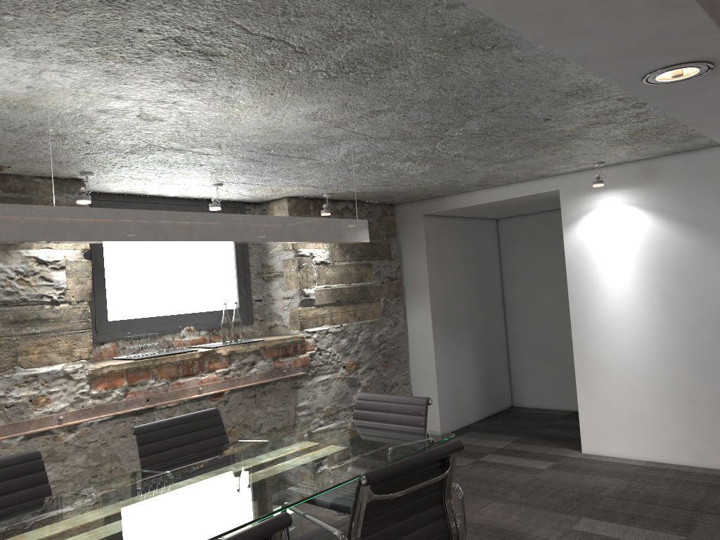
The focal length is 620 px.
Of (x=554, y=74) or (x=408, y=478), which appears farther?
(x=554, y=74)

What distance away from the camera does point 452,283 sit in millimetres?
5957

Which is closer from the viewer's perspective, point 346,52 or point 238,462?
point 346,52

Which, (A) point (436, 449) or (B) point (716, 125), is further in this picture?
(B) point (716, 125)

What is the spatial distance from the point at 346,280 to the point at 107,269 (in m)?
1.94

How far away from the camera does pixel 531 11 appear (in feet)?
4.73

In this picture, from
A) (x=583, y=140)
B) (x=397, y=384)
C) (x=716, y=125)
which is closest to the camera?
(x=716, y=125)

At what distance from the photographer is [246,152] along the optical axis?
3238 millimetres

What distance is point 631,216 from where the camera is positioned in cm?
448

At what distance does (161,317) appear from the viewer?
170 inches

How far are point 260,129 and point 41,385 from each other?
6.11ft

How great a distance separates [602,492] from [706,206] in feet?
6.57

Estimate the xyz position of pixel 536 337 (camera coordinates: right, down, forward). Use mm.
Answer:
(1823, 695, 6454)

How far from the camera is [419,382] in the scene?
576 cm

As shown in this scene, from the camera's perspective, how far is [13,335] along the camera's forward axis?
129 inches

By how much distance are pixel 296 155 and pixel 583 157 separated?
6.59 feet

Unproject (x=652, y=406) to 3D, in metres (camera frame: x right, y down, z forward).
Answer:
(2.08, 0.97, 4.43)

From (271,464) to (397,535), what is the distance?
68 centimetres

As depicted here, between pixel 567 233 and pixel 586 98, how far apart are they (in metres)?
2.21

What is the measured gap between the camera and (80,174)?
3428 millimetres

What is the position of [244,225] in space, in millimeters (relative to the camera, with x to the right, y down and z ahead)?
(-471, -182, 2540)

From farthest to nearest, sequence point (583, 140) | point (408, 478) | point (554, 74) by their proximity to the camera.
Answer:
1. point (583, 140)
2. point (554, 74)
3. point (408, 478)

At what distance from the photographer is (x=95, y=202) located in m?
4.03
